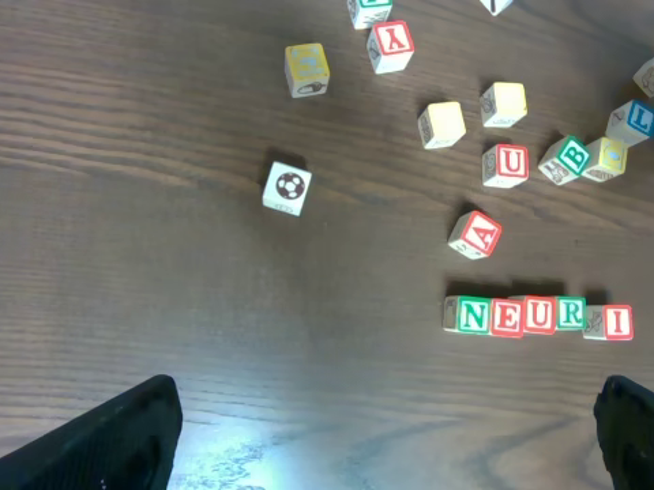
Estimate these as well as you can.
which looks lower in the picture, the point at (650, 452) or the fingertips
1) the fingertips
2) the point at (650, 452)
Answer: 2)
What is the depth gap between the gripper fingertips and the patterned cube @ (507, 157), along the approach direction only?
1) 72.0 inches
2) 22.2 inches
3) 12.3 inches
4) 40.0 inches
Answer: 3)
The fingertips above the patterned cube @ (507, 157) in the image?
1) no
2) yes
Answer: 1)
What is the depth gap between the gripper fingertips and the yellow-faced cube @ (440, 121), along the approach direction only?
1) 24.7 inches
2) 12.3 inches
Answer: 2)
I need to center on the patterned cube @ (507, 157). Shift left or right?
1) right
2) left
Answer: 1)
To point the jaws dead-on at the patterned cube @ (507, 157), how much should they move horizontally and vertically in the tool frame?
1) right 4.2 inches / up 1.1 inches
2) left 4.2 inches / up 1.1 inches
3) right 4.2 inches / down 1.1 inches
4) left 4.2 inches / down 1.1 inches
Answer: 3)
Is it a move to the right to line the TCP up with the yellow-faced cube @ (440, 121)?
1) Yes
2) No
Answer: 1)
